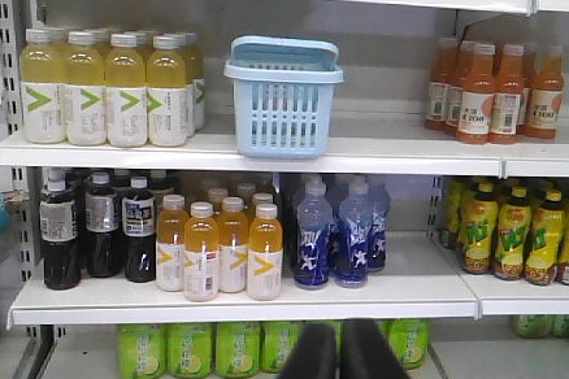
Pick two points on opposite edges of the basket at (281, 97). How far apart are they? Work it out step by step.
True size ~ 16.6 cm
Endpoints: (233, 97), (333, 97)
Size in pixels = 333 - 233 = 100 px
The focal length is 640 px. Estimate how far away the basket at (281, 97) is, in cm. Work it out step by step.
Distance = focal length * true size / size in pixels = 640 * 16.6 / 100 = 106.2 cm
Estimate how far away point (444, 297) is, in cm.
131.1
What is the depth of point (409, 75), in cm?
148.3
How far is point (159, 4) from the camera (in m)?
1.36
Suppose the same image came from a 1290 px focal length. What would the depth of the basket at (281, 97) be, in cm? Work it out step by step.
Distance = focal length * true size / size in pixels = 1290 * 16.6 / 100 = 214.1 cm
